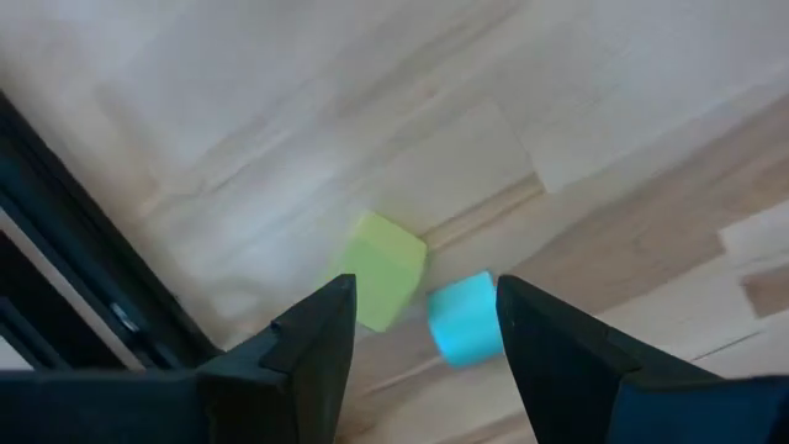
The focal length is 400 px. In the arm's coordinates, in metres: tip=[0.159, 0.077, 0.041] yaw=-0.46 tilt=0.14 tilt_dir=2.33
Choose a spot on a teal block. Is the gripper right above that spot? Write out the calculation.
Teal block: pixel (462, 320)
Going straight down, the gripper lands at: (440, 233)
Error right in the image ≈ 0.010 m
Error up in the image ≈ -0.032 m
Image right, in the arm's axes = (cos(yaw), sin(yaw)) = (cos(-0.46), sin(-0.46)) = (0.896, -0.444)
Image up, in the arm's axes = (-sin(yaw), cos(yaw)) = (0.444, 0.896)
Move = error right × image right + error up × image up = 0.010 × (0.896, -0.444) + (-0.032) × (0.444, 0.896) = (-0.005, -0.033) m
Target = tip + move = (0.159, 0.077) + (-0.005, -0.033) = (0.154, 0.044) m
Length of the move = √((-0.005)² + (-0.033)²) = 0.033 m
Lined up (within 0.02 m)? 0.033 ≥ 0.02, so no
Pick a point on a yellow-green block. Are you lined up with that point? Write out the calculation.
Yellow-green block: pixel (385, 270)
Going straight down, the gripper lands at: (440, 233)
Error right in the image ≈ -0.017 m
Error up in the image ≈ -0.005 m
Image right, in the arm's axes = (cos(yaw), sin(yaw)) = (cos(-0.46), sin(-0.46)) = (0.896, -0.444)
Image up, in the arm's axes = (-sin(yaw), cos(yaw)) = (0.444, 0.896)
Move = error right × image right + error up × image up = -0.017 × (0.896, -0.444) + (-0.005) × (0.444, 0.896) = (-0.017, 0.003) m
Target = tip + move = (0.159, 0.077) + (-0.017, 0.003) = (0.142, 0.080) m
Length of the move = √((-0.017)² + 0.003²) = 0.017 m
Lined up (within 0.02 m)? 0.017 < 0.02, so yes
